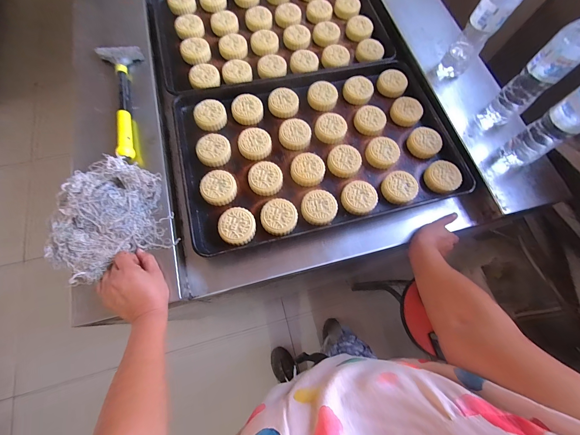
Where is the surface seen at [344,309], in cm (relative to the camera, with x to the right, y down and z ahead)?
(28.0, 47.2, 135.1)

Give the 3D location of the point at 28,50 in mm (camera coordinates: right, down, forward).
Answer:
(-1748, -1116, 1758)

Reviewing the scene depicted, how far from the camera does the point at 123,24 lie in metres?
0.703

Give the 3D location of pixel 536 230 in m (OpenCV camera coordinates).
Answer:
(0.686, 0.036, 0.731)

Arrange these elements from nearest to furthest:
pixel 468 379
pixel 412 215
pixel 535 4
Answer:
1. pixel 468 379
2. pixel 412 215
3. pixel 535 4

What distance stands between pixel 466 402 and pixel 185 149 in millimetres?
603

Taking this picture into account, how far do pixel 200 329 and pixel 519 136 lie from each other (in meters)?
1.242

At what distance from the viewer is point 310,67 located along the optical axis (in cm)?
66.2

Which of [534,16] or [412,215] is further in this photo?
[534,16]

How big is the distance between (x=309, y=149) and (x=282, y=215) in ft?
0.632

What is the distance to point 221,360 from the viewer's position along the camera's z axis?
1.164 m

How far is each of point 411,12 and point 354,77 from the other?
32.2 centimetres

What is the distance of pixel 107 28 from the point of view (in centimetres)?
69.1

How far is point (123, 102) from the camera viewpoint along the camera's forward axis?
22.27 inches

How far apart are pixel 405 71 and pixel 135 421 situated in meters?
0.843

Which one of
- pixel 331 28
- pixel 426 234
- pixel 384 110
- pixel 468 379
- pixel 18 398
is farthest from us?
pixel 18 398

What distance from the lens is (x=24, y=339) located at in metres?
1.180

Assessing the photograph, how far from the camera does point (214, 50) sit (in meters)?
0.688

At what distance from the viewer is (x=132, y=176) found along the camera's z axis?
0.471 metres

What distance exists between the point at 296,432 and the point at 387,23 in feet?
2.982

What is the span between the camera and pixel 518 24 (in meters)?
1.077

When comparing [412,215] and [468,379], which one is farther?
[412,215]

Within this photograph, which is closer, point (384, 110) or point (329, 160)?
point (329, 160)
